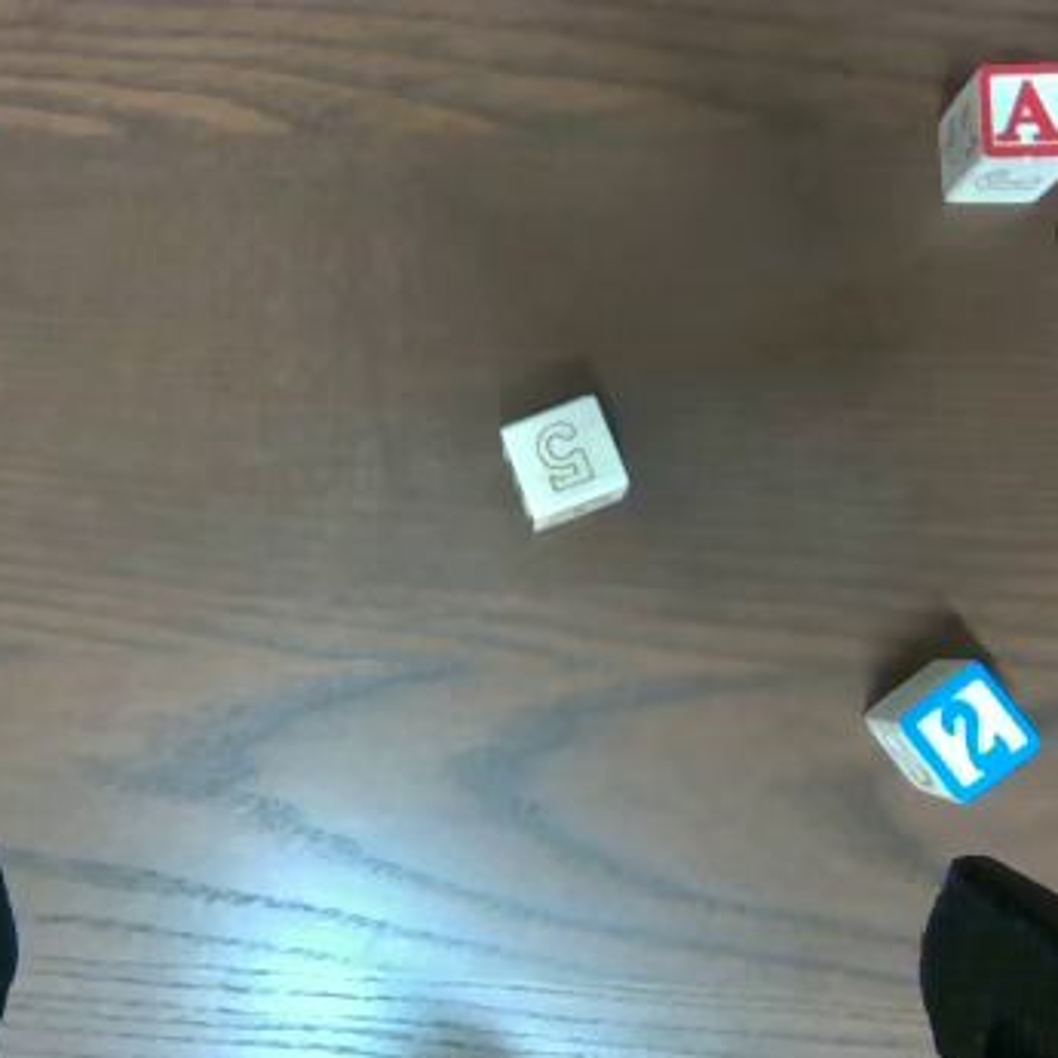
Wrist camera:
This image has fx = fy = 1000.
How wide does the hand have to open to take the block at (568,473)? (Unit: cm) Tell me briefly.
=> Probably around 3.0 centimetres.
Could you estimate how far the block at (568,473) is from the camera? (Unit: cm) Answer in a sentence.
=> It's about 29.2 centimetres away.
